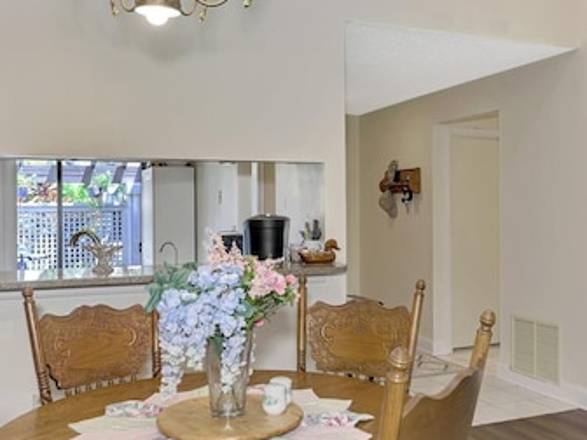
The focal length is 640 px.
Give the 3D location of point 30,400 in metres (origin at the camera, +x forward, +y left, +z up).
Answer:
(3.04, 1.21, -0.83)

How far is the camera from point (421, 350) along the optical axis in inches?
240

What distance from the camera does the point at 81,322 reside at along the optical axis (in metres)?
2.33

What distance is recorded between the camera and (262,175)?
3516mm

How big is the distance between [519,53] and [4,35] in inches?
125

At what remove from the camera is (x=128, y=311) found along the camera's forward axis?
243 centimetres

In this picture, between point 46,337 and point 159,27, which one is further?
point 159,27

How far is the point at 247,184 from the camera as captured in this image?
3.51 meters

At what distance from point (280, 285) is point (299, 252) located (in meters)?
1.94

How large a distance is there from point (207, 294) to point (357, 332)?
1074 millimetres

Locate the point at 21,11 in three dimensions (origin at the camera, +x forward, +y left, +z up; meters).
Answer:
(3.04, 1.27, 0.98)

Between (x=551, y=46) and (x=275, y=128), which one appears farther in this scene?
(x=551, y=46)

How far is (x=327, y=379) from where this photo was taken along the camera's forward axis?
2187 mm

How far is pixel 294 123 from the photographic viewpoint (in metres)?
3.51

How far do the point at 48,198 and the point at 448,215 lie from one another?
3.74 m

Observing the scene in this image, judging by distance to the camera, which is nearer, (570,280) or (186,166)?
(186,166)

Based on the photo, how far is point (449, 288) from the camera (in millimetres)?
5947

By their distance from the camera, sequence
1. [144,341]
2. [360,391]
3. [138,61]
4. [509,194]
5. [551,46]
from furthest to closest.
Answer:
[509,194] > [551,46] > [138,61] > [144,341] > [360,391]

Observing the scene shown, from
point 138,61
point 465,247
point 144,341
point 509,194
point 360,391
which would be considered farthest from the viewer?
point 465,247

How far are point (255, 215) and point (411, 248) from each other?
9.91ft

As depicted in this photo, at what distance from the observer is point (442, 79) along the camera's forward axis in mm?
5035

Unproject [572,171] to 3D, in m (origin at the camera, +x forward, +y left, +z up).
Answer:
(4.33, -1.93, 0.33)

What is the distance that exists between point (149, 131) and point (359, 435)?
82.5 inches
